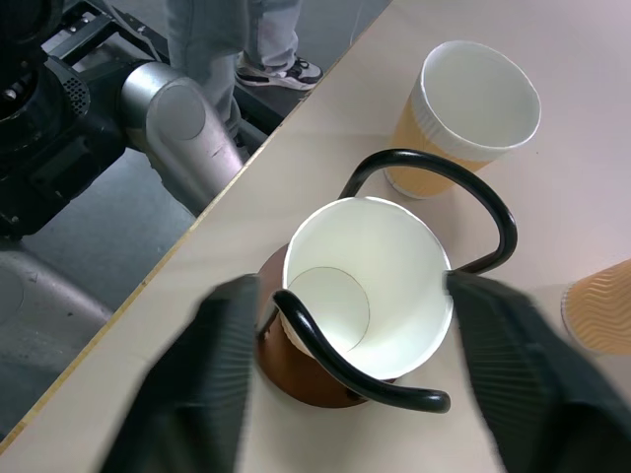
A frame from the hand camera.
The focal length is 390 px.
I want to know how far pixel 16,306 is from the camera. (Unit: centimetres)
33.5
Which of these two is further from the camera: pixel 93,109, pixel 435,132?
pixel 93,109
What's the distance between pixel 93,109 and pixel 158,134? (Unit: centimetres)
6.5
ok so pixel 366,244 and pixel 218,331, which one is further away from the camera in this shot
pixel 366,244
